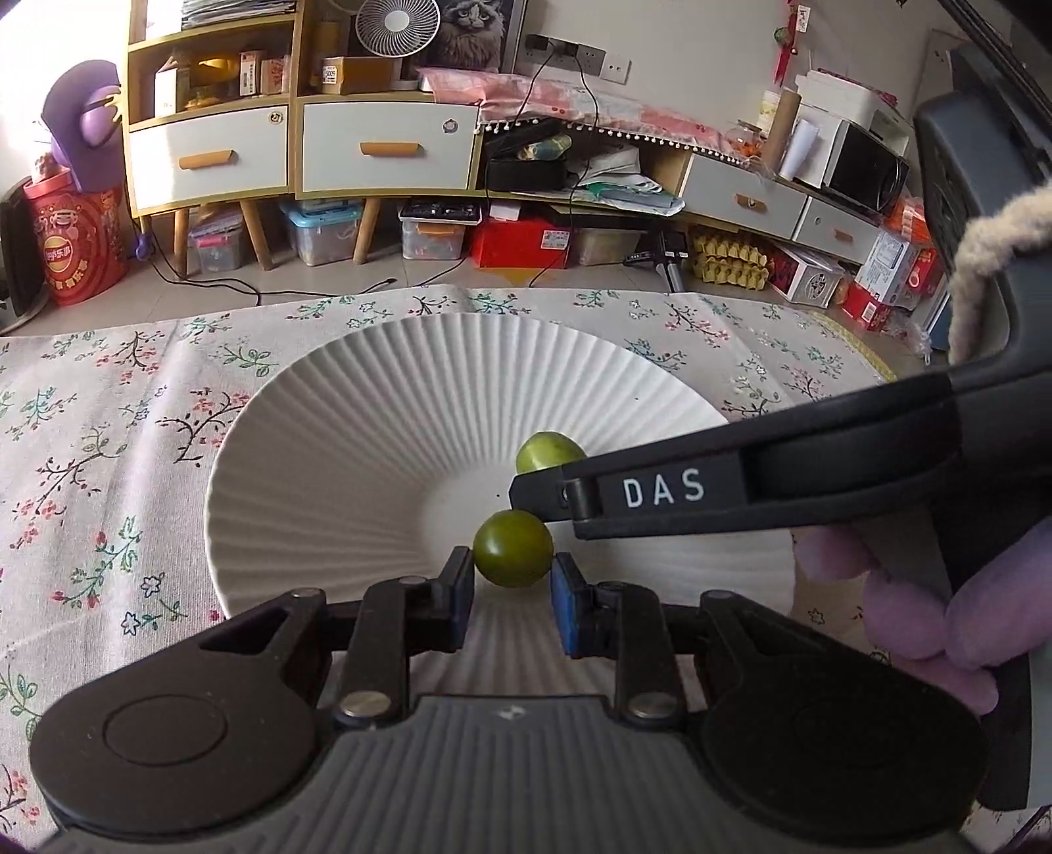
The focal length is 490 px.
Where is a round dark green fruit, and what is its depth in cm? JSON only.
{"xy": [513, 546], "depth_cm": 14.9}
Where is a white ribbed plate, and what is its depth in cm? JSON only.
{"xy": [370, 460], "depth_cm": 18.9}
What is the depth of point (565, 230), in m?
1.095
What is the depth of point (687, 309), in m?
0.371
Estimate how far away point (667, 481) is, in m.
0.087
